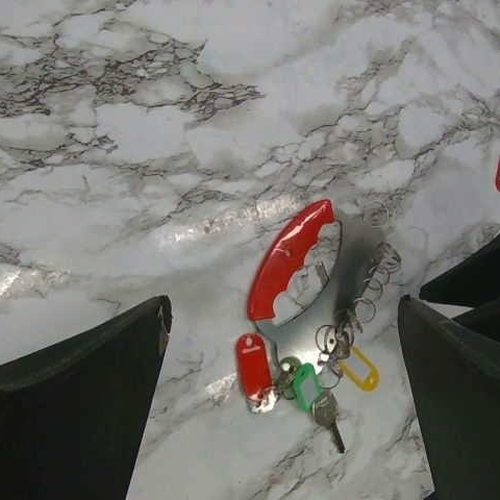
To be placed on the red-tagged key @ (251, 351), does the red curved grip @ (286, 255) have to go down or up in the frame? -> down
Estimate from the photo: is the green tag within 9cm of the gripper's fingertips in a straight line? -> no
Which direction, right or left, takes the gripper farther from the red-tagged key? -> right
